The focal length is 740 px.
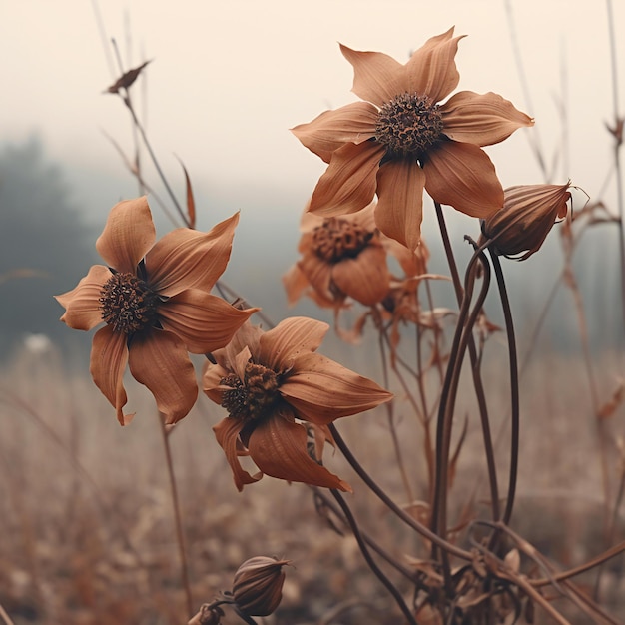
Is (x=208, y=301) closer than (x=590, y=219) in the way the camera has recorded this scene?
Yes

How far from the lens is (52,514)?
1512 mm

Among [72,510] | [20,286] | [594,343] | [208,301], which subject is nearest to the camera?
[208,301]

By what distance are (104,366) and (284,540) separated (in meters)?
1.02

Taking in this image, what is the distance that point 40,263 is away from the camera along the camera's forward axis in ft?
13.2

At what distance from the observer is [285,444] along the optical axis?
35 cm

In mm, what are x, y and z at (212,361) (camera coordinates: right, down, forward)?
(-53, 26, 388)

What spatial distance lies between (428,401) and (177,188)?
1.11m

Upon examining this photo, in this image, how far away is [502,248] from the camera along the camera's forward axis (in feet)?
1.14

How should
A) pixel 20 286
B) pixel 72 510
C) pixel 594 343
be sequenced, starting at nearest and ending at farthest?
pixel 72 510 → pixel 594 343 → pixel 20 286

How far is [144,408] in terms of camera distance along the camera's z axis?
1.91 metres

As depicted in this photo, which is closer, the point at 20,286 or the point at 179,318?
the point at 179,318

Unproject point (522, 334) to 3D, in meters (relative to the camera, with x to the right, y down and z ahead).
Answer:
(0.44, 0.05, 1.53)

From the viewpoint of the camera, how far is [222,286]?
0.54 metres

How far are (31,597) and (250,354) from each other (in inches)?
38.2

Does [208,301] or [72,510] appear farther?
[72,510]

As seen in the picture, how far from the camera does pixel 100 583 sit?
3.82ft

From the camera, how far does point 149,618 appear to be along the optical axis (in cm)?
110

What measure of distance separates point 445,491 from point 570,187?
0.21m

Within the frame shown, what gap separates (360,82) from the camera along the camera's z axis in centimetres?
41

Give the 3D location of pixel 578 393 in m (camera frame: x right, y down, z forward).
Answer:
(0.72, 0.22, 2.00)

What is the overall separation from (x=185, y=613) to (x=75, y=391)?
3.54 ft

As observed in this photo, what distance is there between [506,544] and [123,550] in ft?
3.17
